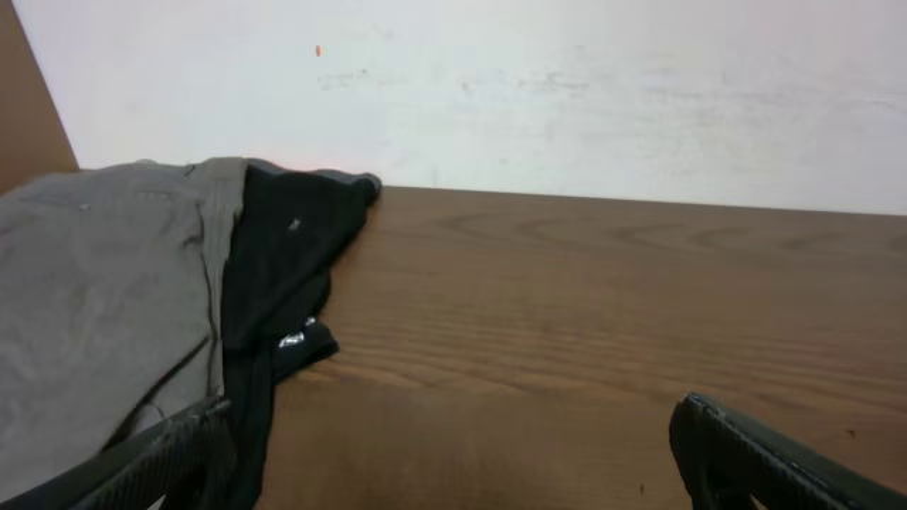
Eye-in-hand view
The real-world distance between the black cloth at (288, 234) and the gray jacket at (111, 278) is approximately fourteen centimetres.
